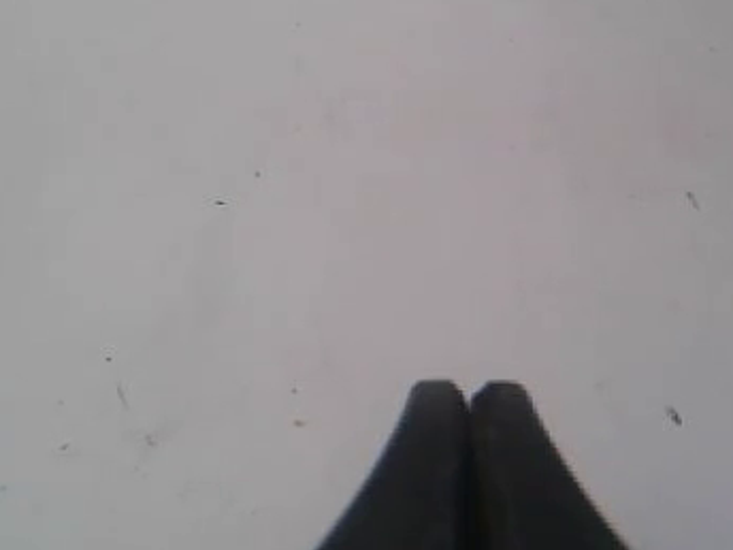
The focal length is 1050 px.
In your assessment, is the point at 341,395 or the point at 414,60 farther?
the point at 414,60

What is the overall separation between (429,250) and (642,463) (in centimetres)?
8.5

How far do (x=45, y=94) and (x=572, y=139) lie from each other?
174mm

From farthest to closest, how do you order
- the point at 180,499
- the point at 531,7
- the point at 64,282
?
the point at 531,7, the point at 64,282, the point at 180,499

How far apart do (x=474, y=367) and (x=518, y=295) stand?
2.7cm

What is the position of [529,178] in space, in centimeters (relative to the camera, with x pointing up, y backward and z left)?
(2.9, -31.0, -4.9)

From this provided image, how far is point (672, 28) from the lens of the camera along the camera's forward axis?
13.99 inches

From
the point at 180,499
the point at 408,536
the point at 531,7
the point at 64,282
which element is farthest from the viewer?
the point at 531,7

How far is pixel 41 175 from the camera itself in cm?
32.7

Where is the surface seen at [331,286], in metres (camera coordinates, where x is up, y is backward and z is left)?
(-0.003, -0.287, 0.009)

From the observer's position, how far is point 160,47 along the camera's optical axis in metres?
0.367

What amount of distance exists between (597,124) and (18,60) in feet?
0.652

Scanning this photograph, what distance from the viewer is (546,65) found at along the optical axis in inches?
13.67

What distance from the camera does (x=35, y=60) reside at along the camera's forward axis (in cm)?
36.7

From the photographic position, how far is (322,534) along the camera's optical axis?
239mm

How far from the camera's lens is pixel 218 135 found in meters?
0.333

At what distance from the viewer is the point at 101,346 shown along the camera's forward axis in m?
0.280

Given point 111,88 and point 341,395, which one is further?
point 111,88

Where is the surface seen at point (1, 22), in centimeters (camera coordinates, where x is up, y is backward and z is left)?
(9.1, -38.5, 13.1)

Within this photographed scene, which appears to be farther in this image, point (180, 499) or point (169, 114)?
point (169, 114)

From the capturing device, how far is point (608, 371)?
261 mm

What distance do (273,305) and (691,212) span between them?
0.122 meters

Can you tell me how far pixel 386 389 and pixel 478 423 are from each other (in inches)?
6.22
